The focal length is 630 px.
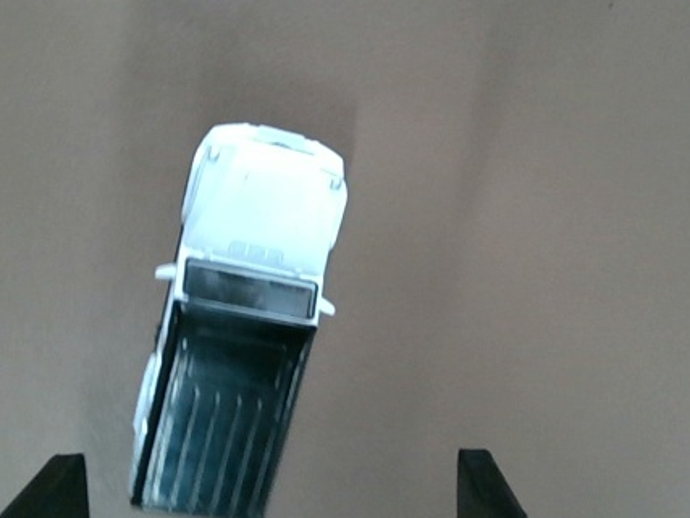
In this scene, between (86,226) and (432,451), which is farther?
(432,451)

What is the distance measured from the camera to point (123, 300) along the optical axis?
225 mm

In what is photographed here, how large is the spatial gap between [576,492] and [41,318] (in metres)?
0.234

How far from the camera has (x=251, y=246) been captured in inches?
7.75

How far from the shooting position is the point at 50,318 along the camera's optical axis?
0.730ft

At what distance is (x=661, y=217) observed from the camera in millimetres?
252

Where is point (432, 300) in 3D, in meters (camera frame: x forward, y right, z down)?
(0.246, 0.033, 0.016)

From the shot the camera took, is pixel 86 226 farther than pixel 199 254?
Yes

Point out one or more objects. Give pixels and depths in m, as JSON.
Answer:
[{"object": "jeep toy", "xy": [246, 334], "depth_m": 0.189}]

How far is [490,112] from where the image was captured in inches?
8.99

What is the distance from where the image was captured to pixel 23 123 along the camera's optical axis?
0.202 meters

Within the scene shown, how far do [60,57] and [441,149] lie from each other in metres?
0.135

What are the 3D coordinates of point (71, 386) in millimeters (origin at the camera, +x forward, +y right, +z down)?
(231, -102, 48)

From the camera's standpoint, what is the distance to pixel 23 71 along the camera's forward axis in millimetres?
197

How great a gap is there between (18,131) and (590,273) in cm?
21.9

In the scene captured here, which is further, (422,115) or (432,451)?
(432,451)

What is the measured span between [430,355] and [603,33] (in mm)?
137

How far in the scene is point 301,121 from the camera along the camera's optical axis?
218mm
